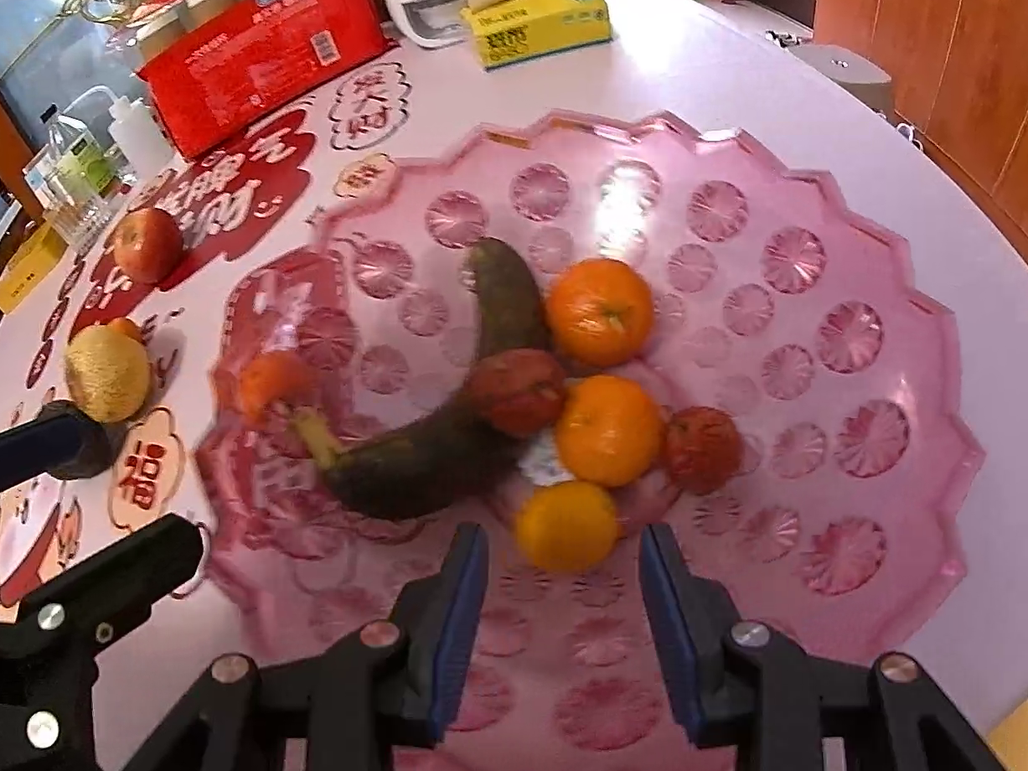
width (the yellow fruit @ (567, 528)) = 4 cm.
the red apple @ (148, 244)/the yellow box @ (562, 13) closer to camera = The red apple.
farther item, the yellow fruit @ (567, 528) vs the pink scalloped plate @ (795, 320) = The pink scalloped plate.
